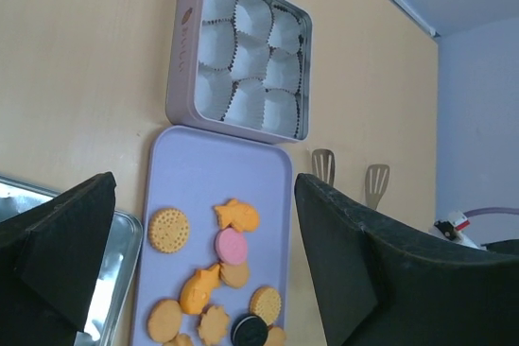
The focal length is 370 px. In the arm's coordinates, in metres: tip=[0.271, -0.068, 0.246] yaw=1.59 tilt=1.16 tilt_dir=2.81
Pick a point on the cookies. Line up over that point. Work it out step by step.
Cookies: at (202, 288)
Going straight down, the gripper lands at: (52, 189)
Gap right in the picture ≈ 0.162 m
Gap up in the picture ≈ -0.110 m
Picture right, in the arm's axes = (cos(yaw), sin(yaw)) = (cos(1.59), sin(1.59)) = (-0.019, 1.000)
Picture up, in the arm's axes = (-sin(yaw), cos(yaw)) = (-1.000, -0.019)
Move = gap right * picture right + gap up * picture up = 0.162 * (-0.019, 1.000) + (-0.110) * (-1.000, -0.019) = (0.107, 0.164) m
New position = tip + move = (0.271, -0.068) + (0.107, 0.164) = (0.378, 0.096) m
Distance to move = sqrt(0.107^2 + 0.164^2) = 0.196 m
Lined up already (within 0.02 m)? 0.196 >= 0.02, so no
